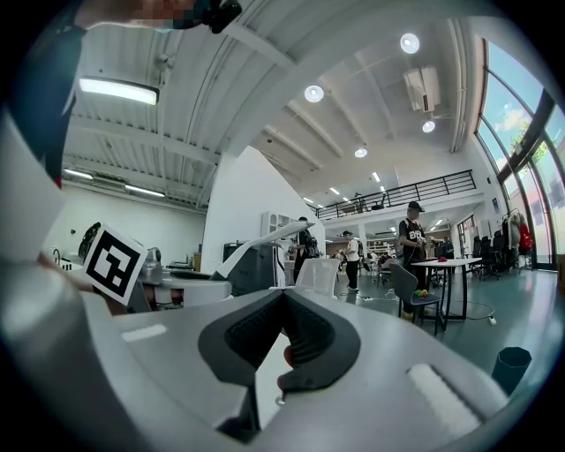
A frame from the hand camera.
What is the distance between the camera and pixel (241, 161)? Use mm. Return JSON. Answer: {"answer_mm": 2855}
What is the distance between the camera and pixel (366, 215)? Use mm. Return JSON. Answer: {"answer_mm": 5079}
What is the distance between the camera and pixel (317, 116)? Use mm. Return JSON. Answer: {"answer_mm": 4310}
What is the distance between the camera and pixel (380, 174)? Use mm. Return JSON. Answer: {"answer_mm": 5649}
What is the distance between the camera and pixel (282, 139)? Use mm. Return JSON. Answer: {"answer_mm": 5235}
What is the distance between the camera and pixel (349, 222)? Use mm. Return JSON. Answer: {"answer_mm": 5633}
